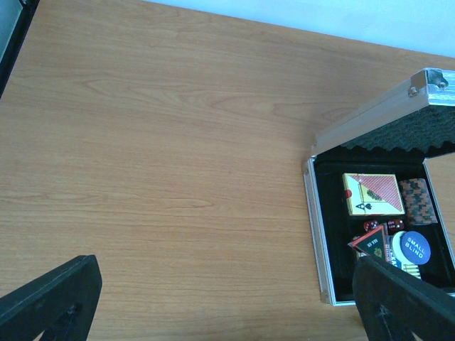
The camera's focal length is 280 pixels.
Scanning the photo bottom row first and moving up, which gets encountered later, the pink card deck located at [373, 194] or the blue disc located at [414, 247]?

The pink card deck

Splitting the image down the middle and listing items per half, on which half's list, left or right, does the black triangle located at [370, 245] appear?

Right

